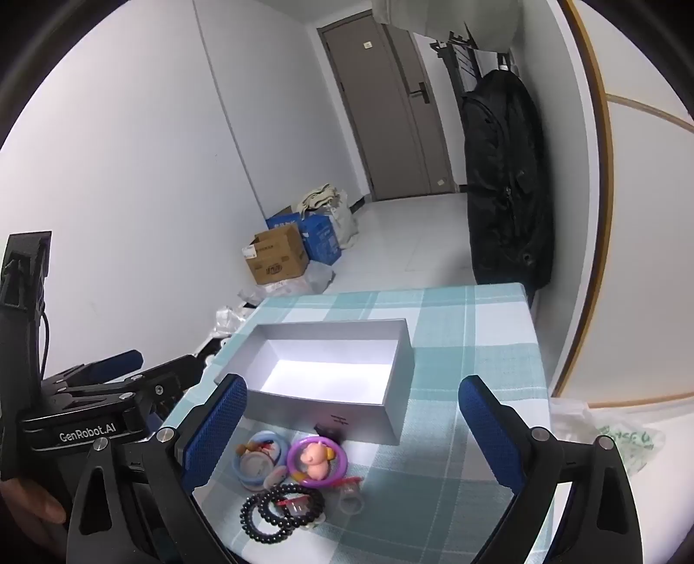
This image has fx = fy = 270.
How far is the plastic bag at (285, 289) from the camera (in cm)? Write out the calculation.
True size ≈ 45.1 cm
Edge pixels: (251, 304), (332, 270)
Size in the image = √((332 - 251)² + (304 - 270)²) = 88 px
Distance from the camera = focal length · true size / size in the image = 270 · 45.1 / 88 = 138.4 cm
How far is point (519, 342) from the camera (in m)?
0.246
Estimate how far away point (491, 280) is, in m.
0.476
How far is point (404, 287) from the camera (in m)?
1.195
